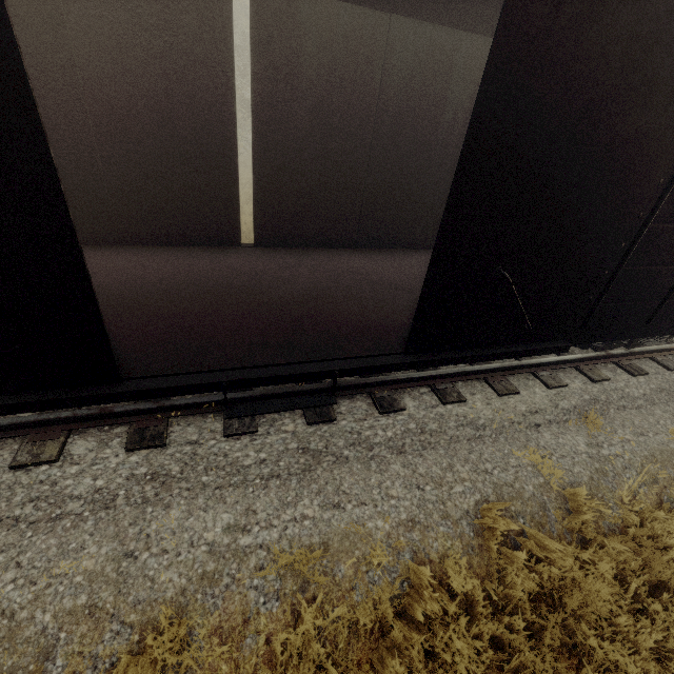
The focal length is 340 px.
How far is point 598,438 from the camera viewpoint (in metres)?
5.05

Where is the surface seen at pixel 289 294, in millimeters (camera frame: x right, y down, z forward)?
(-659, -587, 4637)

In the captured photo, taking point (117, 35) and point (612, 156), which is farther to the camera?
point (117, 35)

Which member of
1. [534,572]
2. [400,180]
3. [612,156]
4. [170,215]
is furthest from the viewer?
[400,180]

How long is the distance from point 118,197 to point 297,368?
4050 mm

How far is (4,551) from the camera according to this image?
300cm

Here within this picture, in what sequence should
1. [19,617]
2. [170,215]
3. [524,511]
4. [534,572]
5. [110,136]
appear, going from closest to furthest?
[19,617]
[534,572]
[524,511]
[110,136]
[170,215]

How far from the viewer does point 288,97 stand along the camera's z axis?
491 centimetres

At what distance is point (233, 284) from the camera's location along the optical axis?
4672 millimetres

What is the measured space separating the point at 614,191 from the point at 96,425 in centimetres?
609

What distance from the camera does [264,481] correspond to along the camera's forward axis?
12.6 feet

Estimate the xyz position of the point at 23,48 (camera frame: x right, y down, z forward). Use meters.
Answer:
(-3.62, -3.33, 3.89)

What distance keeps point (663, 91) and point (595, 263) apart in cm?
159

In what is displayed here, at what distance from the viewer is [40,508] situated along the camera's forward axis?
3266 mm

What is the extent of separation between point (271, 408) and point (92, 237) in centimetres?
423

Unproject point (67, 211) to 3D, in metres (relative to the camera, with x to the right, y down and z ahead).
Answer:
(-1.69, -0.79, 2.12)

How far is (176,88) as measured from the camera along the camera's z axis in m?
4.50

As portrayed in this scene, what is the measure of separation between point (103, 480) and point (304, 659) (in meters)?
2.57

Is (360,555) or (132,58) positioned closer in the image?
(360,555)

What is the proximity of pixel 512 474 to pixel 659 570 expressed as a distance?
5.03 feet

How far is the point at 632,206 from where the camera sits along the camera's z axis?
3.50 metres

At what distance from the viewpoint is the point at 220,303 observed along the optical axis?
166 inches

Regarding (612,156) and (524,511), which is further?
(524,511)
